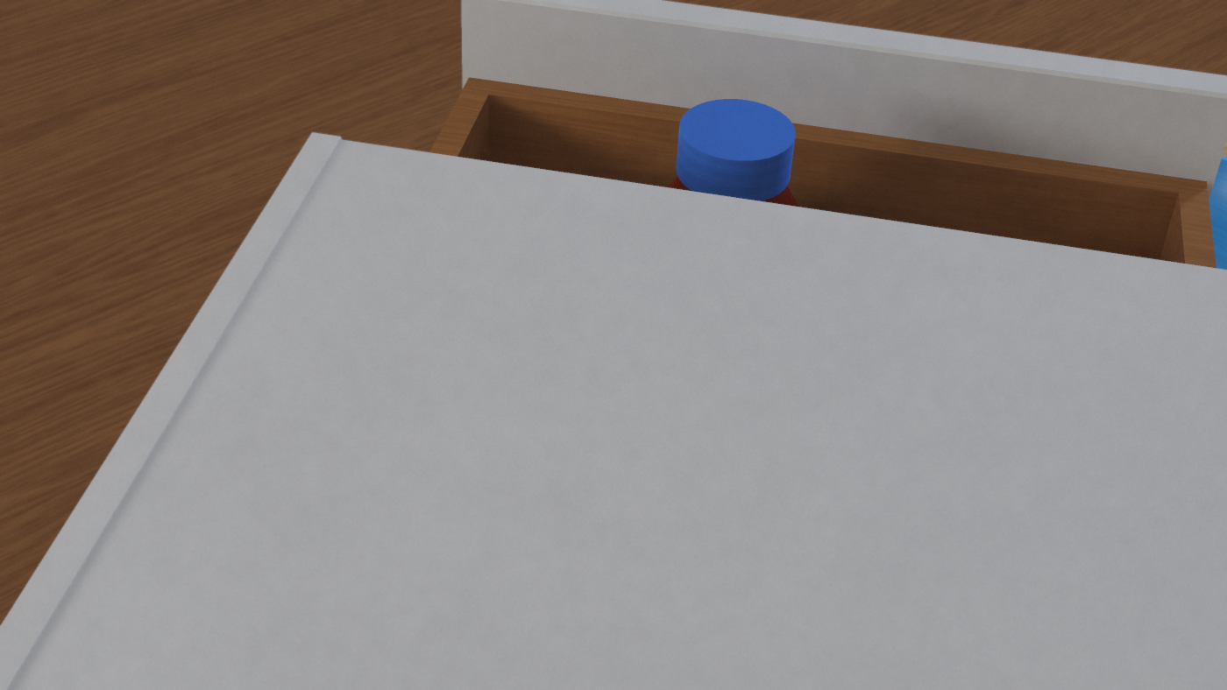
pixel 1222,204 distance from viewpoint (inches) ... 36.7
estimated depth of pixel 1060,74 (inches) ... 19.1
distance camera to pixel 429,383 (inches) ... 14.1
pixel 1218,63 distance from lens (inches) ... 114.0
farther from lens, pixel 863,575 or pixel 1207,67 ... pixel 1207,67
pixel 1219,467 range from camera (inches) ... 13.7
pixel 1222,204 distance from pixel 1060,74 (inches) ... 19.3
